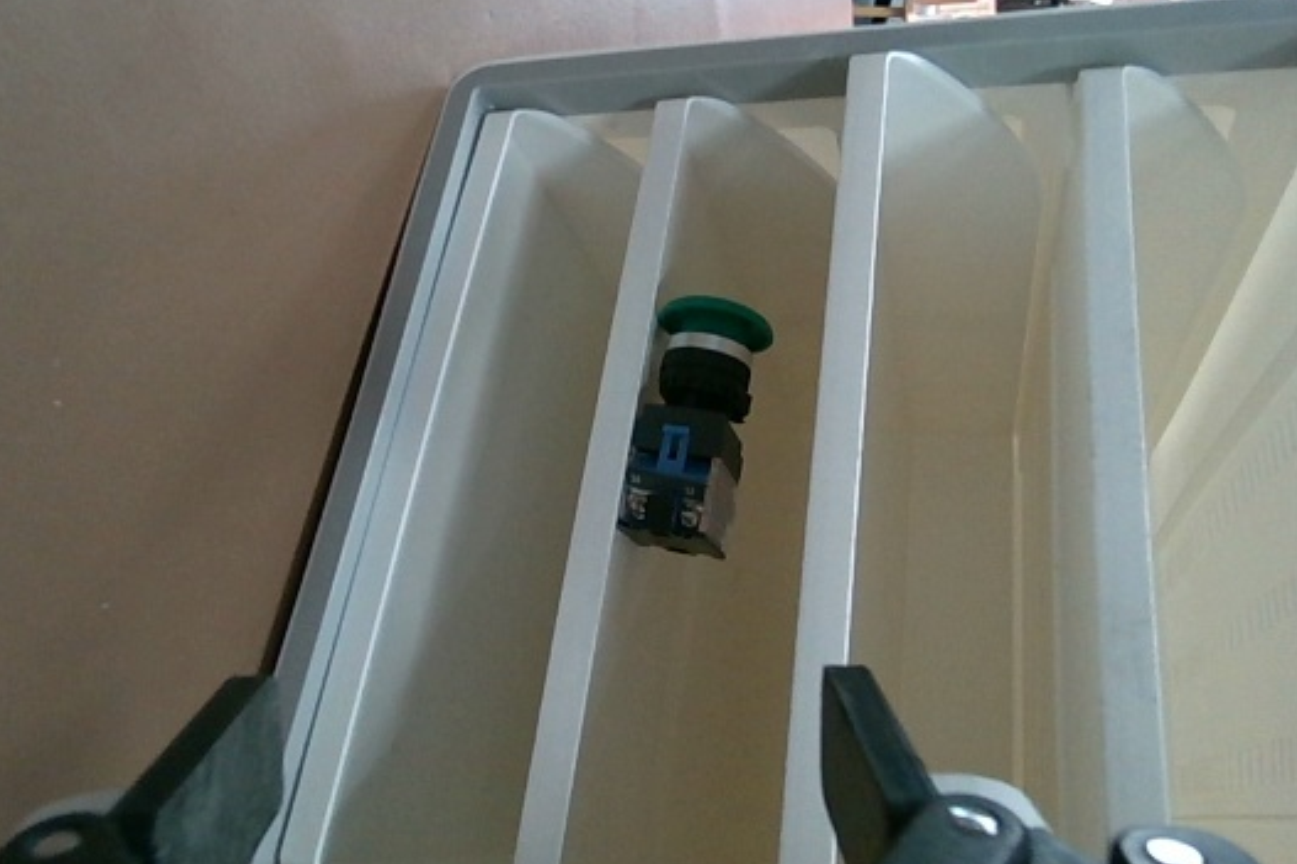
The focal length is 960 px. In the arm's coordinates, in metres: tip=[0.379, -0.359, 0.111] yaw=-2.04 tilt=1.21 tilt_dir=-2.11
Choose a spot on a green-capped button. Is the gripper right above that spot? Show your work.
Green-capped button: at (695, 427)
Spot straight below the gripper: (51, 599)
Offset right in the image ≈ 0.128 m
Offset up in the image ≈ 0.015 m
Image right, in the arm's axes = (cos(yaw), sin(yaw)) = (cos(-2.04), sin(-2.04)) = (-0.452, -0.892)
Image up, in the arm's axes = (-sin(yaw), cos(yaw)) = (0.892, -0.452)
Move = offset right × image right + offset up × image up = 0.128 × (-0.452, -0.892) + 0.015 × (0.892, -0.452) = (-0.044, -0.121) m
Goal = tip + move = (0.379, -0.359) + (-0.044, -0.121) = (0.335, -0.480) m
Length of the move = √((-0.044)² + (-0.121)²) = 0.129 m
Lined up (within 0.02 m)? 0.129 ≥ 0.02, so no
